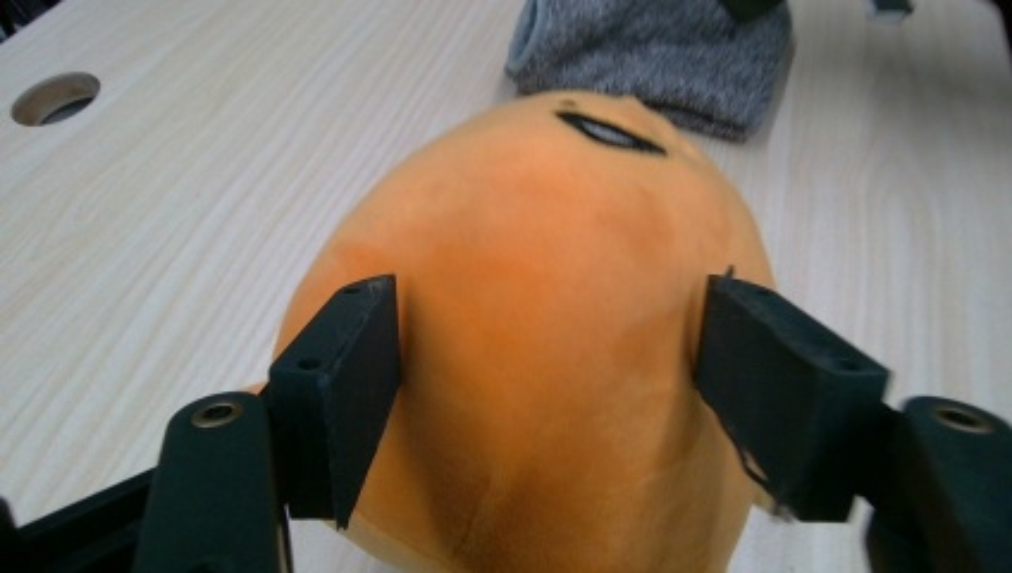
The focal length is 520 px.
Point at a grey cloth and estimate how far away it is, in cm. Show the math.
Location: (659, 51)
Endpoints: (507, 62), (779, 72)
Size in the image = sqrt((779 - 507)^2 + (72 - 62)^2) = 272 px
Physical size ≈ 13.9 cm
Distance = focal length * physical size / size in the image = 520 * 13.9 / 272 = 26.6 cm
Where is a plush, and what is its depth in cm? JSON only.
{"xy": [559, 356], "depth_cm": 9.0}
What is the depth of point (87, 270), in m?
0.24
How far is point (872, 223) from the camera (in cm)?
23.0
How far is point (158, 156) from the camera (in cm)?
27.7
